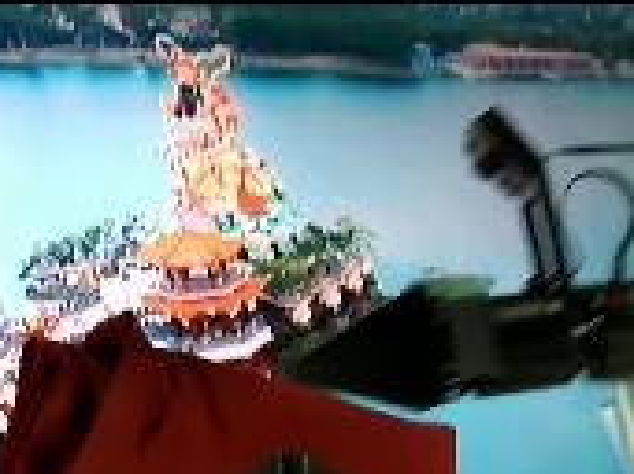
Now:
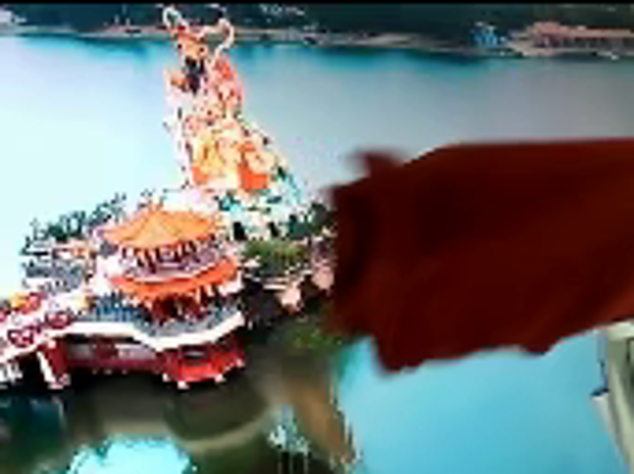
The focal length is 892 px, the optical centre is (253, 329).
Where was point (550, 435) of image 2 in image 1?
[554, 449]
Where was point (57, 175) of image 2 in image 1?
[58, 201]
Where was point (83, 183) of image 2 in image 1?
[84, 208]
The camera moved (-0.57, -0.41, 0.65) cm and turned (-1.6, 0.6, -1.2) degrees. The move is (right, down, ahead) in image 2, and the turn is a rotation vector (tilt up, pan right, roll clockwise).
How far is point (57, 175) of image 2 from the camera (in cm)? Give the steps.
In image 1: (58, 201)
Lens distortion: small
Corrected for the turn = (58, 201) rotated by (1.6, -0.6, 1.2) degrees = (50, 171)
Parallax in x = 50 − 57 = -7 px, too small to triangulate
Depth by eye ≈ 60.0 cm
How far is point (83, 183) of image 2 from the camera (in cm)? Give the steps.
In image 1: (84, 208)
Lens distortion: small
Corrected for the turn = (84, 208) rotated by (1.6, -0.6, 1.2) degrees = (76, 179)
Parallax in x = 76 − 83 = -7 px, too small to triangulate
Depth by eye ≈ 60.8 cm
